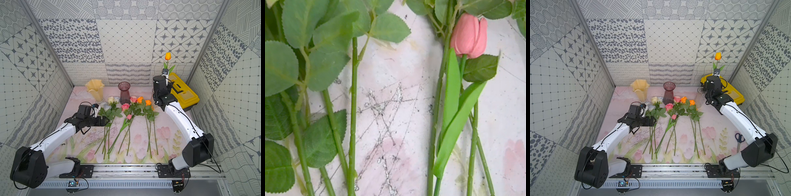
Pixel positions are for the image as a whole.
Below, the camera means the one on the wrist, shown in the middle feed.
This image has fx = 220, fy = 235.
In this image, the depth of the pink tulip at 469,36 is roughly 231 mm.
Weighing the spot at 410,7 against the spot at 267,17 for camera distance, the nearer is the spot at 267,17.
From where the picture was taken, the spot at 356,16 is about 159 mm away.
From the lens, the spot at 299,88 is about 174 mm away.
The depth of the spot at 270,121 is 156 mm.
The spot at 368,191 sits 207 mm from the camera.
Relative to the camera, the spot at 326,185 sits at a depth of 184 mm.
